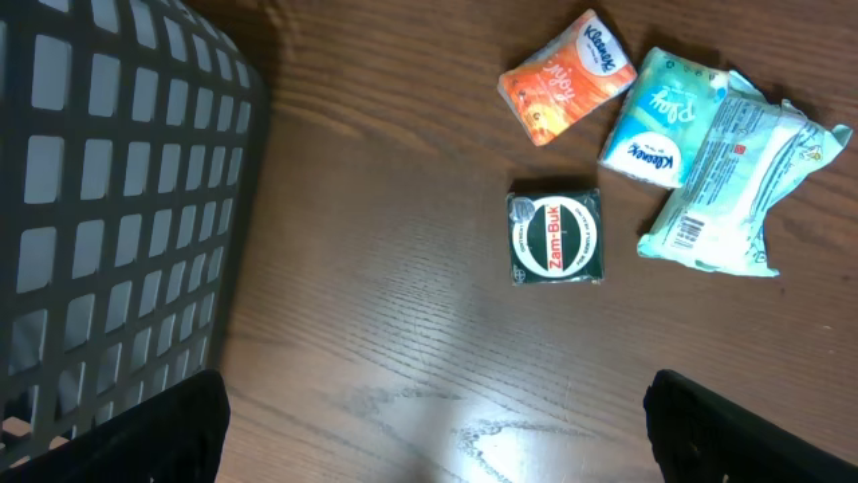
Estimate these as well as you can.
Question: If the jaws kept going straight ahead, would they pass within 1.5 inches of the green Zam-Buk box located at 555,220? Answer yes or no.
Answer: no

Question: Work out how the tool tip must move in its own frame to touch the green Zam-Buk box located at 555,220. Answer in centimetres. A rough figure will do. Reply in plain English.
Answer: In the gripper frame, the offset from the fingertips to the green Zam-Buk box located at 555,220 is 8 centimetres right, 4 centimetres down and 20 centimetres forward.

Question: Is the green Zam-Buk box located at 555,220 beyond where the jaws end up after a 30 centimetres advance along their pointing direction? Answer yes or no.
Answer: no

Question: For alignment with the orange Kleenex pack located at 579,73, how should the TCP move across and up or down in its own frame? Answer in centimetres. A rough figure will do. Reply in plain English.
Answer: To center the orange Kleenex pack located at 579,73 on the tool axis, the gripper moves 9 centimetres right and 5 centimetres up.

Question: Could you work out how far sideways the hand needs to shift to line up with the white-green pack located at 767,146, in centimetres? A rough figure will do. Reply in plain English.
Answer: The lateral offset of the white-green pack located at 767,146 from the gripper fingertips is 20 centimetres right.

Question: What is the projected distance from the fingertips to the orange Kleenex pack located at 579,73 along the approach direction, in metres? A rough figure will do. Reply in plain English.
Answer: In the pointing direction, the distance still to close between the jaws and the orange Kleenex pack located at 579,73 is 0.22 metres.

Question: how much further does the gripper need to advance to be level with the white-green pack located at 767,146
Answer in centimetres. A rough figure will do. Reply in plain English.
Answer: Ignoring sideways offset, the white-green pack located at 767,146 is ahead of the fingertips along the gripper's axis by 18 centimetres.

